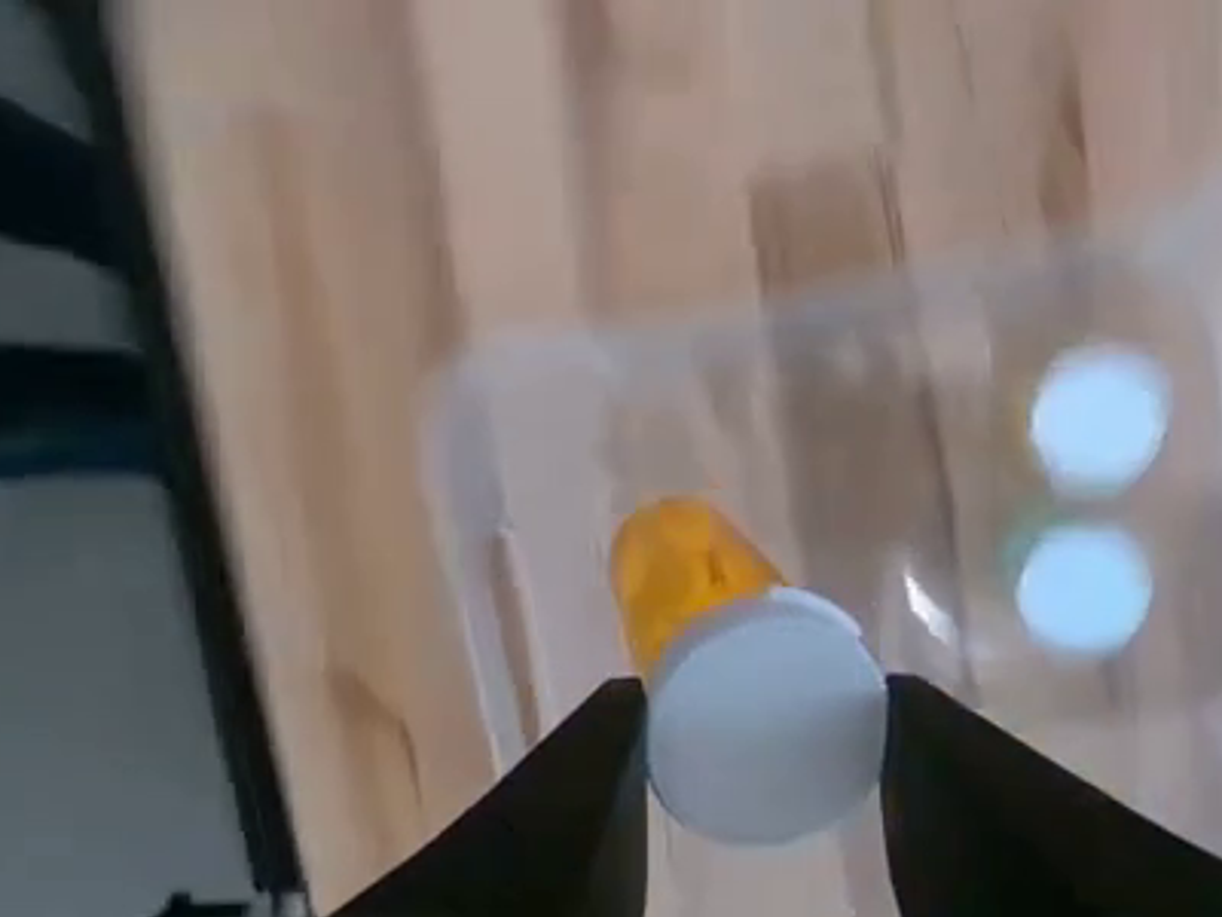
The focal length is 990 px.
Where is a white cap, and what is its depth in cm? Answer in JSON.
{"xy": [765, 698], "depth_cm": 10.0}
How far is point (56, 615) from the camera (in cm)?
125.7
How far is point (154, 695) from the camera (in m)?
1.251
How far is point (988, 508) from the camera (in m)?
0.273
